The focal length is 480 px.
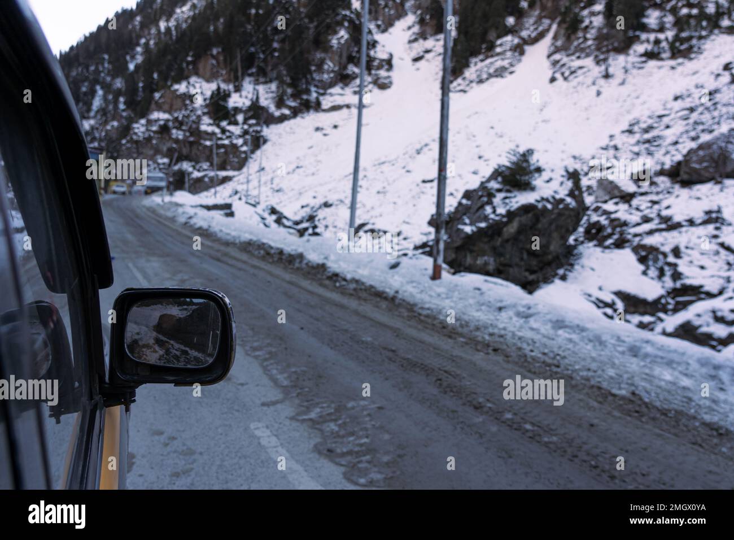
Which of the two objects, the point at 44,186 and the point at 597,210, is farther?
the point at 597,210

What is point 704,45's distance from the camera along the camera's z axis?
30656 mm

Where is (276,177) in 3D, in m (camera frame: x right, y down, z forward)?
(-9.45, -9.68, 49.66)

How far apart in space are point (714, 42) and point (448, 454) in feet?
125

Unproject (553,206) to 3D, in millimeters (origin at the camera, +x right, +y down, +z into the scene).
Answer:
(6126, -2085, 15633)

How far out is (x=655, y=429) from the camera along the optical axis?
4062 mm

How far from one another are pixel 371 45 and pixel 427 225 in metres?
65.9

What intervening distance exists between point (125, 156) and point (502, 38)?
51149mm

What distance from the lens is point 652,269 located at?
15.3 meters

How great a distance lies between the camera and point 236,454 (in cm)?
330

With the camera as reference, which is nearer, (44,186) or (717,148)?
(44,186)

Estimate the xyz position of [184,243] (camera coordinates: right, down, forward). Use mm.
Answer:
(-5443, -802, 14234)

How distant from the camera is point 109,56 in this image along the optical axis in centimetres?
5875

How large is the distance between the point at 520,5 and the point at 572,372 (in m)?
64.6

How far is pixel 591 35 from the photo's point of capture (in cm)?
4100

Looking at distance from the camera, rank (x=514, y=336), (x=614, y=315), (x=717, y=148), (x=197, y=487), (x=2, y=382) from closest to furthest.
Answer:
(x=2, y=382) < (x=197, y=487) < (x=514, y=336) < (x=614, y=315) < (x=717, y=148)

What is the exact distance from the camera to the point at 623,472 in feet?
11.0

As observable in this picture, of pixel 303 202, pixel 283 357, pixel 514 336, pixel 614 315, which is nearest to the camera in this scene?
pixel 283 357

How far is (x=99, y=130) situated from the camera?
58.7m

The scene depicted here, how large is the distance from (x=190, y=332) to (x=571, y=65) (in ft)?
151

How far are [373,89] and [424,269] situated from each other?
65.2 meters

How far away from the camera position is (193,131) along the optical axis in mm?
64250
